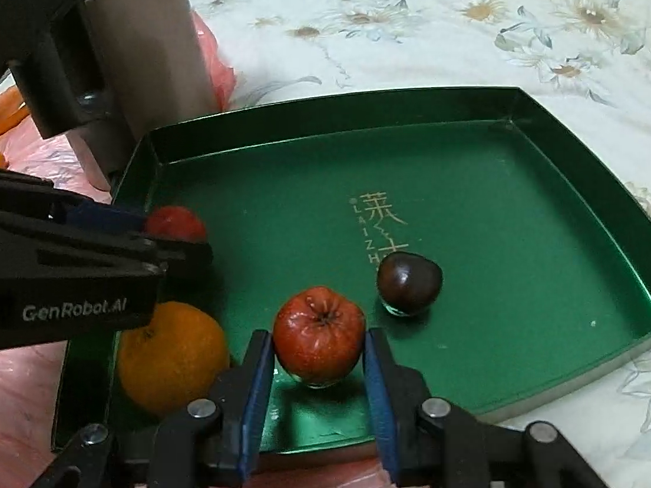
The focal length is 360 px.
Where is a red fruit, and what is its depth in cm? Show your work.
Location: (319, 329)
Edges: (295, 377), (341, 295)
Size in the image = sqrt((341 - 295)**2 + (377 - 295)**2) = 94 px
Real size ~ 3.0 cm
Depth = focal length * real size / size in the image = 360 * 3.0 / 94 = 11.5 cm
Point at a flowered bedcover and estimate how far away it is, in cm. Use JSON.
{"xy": [532, 6], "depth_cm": 39.4}
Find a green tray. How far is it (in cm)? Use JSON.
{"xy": [561, 279], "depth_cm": 16.1}
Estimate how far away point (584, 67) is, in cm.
31.3
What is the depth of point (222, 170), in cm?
24.1
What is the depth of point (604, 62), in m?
0.317
